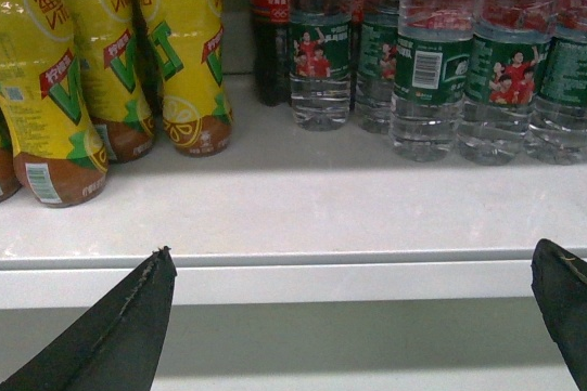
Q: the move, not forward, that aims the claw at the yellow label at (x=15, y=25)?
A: 0.195 m left, 0.010 m up.
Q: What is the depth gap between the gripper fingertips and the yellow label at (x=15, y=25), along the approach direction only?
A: 0.213 m.
